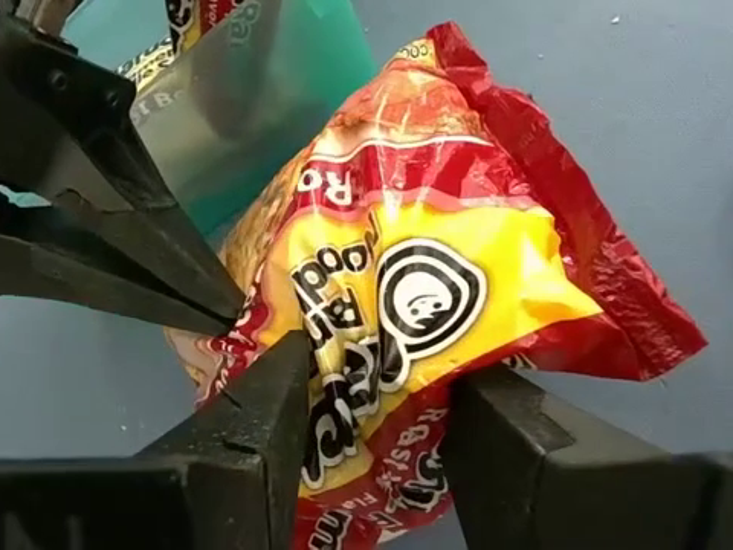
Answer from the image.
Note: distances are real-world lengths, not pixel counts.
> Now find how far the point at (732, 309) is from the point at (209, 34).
It's about 14.7 centimetres.
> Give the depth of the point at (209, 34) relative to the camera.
About 13.6 centimetres.
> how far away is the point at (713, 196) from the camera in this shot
12.7 centimetres, roughly.
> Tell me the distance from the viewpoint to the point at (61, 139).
10.8 centimetres.
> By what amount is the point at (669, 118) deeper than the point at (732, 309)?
Roughly 2.5 centimetres farther from the camera.
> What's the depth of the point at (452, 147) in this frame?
About 10.9 centimetres from the camera.
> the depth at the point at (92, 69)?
Around 11.4 centimetres.
